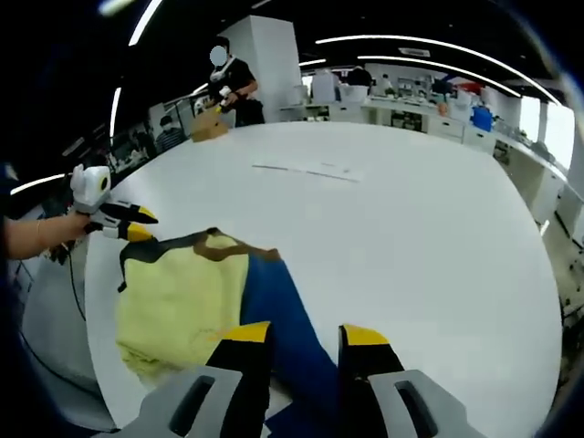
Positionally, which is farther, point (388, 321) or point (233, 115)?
point (233, 115)

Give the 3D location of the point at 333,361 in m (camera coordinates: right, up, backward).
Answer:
(0.027, -0.106, -0.135)

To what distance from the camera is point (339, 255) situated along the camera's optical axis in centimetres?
22.4

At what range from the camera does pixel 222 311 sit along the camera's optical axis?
0.505ft

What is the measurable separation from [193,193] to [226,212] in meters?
0.174

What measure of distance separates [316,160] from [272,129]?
24.11 inches

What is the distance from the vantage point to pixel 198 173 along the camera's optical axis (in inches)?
21.31

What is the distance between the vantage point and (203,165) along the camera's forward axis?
607mm

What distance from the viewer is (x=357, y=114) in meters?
1.831

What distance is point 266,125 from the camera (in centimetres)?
105.0

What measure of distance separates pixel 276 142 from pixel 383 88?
213.75 inches

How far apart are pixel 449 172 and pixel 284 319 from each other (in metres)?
0.494

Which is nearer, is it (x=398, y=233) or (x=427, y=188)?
(x=398, y=233)

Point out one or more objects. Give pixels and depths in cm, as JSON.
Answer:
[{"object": "person", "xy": [228, 78], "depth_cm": 104.2}, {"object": "blue sleeve", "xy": [274, 310], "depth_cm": 16.0}]

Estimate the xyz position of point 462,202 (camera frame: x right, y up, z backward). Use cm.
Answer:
(30.5, 6.2, -27.0)

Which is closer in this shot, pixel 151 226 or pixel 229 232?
pixel 229 232

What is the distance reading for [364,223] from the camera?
0.261 meters

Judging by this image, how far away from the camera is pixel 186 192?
0.442 m
